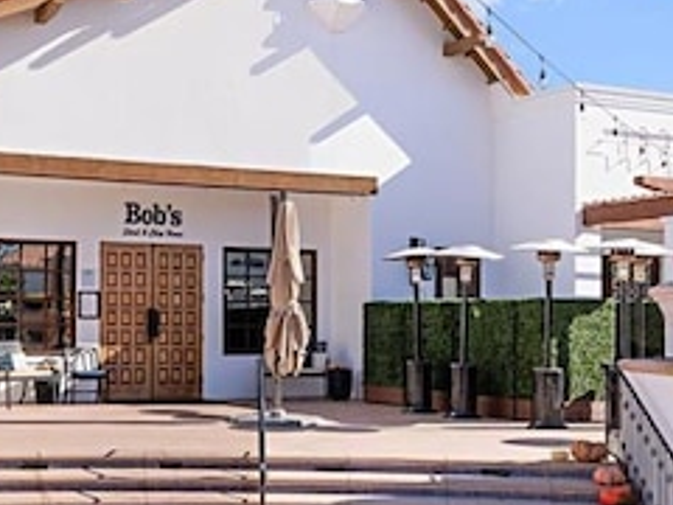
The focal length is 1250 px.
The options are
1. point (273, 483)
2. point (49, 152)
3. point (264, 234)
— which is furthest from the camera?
point (264, 234)

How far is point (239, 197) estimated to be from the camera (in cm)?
1872

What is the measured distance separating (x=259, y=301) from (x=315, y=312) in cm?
100

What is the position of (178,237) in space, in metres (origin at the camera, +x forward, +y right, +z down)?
(18.26, -2.33, -0.22)

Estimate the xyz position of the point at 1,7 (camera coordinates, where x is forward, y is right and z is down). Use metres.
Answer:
(15.38, -4.16, -3.04)

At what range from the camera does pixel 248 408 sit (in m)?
16.5

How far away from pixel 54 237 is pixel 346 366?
4.79 meters

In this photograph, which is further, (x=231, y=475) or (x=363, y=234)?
(x=363, y=234)

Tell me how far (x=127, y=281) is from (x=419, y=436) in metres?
6.59

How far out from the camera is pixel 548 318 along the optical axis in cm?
1481

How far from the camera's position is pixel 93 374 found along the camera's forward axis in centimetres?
1718

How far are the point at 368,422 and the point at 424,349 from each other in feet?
9.40

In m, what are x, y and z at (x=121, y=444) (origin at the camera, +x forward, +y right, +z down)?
(11.27, -1.96, 1.75)

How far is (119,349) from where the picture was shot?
701 inches

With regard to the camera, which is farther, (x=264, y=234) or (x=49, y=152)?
(x=264, y=234)

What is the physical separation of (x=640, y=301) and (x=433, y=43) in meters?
5.91

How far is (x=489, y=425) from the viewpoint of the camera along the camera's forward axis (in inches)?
575

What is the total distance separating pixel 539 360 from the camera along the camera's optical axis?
15.0 m

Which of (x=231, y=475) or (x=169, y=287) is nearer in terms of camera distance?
(x=231, y=475)

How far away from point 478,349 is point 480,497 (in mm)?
6259

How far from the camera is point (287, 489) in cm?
993

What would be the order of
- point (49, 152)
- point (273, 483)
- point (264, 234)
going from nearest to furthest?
1. point (273, 483)
2. point (49, 152)
3. point (264, 234)

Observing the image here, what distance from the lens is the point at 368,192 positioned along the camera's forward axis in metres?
18.4
